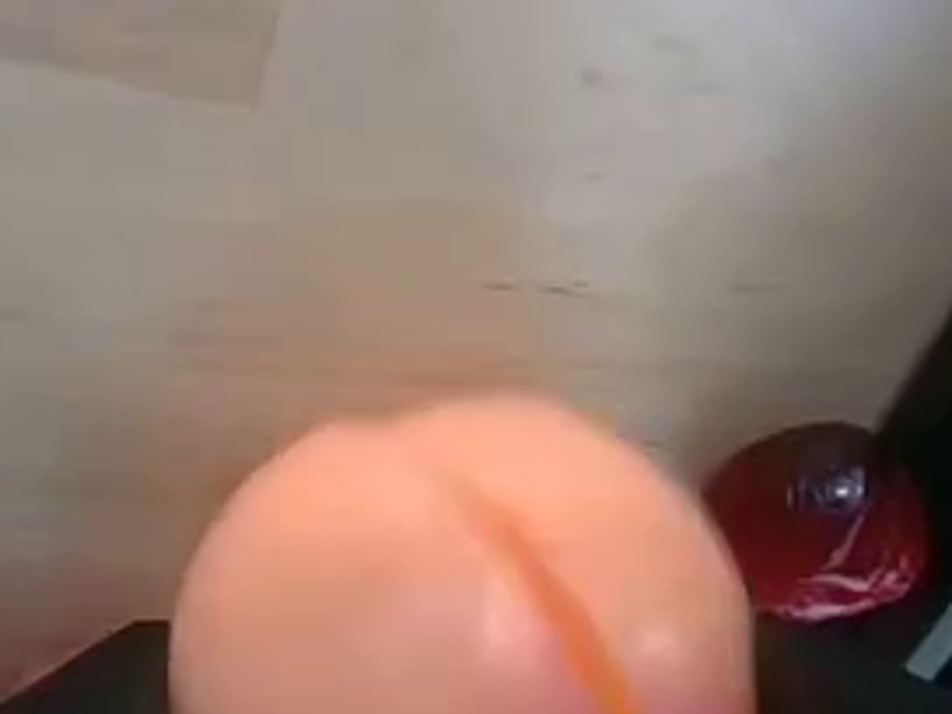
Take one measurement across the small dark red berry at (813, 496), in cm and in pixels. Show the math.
Actual size ~ 2.1 cm
Edges: (781, 430), (868, 610)
Size in the image = sqrt((868 - 781)**2 + (610 - 430)**2) = 200 px
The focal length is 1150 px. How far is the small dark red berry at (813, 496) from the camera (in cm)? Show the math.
Depth = focal length * actual size / size in the image = 1150 * 2.1 / 200 = 12.1 cm
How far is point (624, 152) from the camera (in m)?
0.10
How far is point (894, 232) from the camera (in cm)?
11.7
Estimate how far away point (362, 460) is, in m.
0.10
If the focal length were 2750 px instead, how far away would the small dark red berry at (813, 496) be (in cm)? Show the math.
Depth = focal length * actual size / size in the image = 2750 * 2.1 / 200 = 28.9 cm
